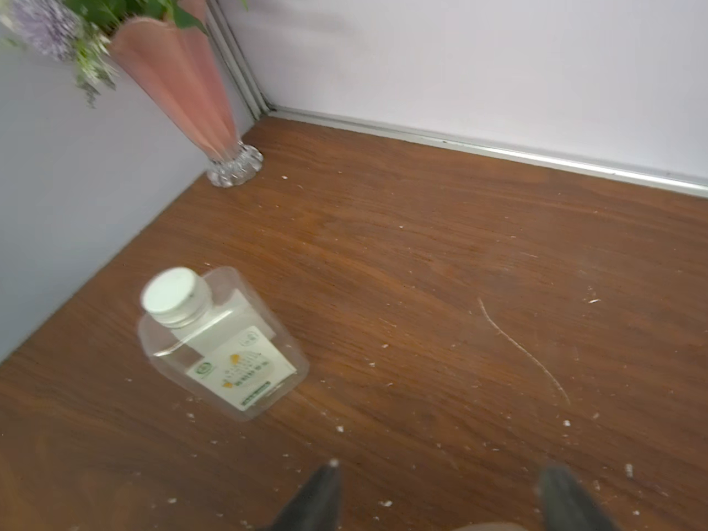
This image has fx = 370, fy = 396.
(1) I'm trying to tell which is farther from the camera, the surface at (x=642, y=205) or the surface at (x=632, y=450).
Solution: The surface at (x=642, y=205).
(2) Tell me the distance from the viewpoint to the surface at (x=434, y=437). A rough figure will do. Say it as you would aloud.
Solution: Three hundred thirty-seven millimetres.
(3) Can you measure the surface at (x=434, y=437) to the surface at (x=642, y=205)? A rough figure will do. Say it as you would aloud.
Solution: Three hundred ninety-seven millimetres.
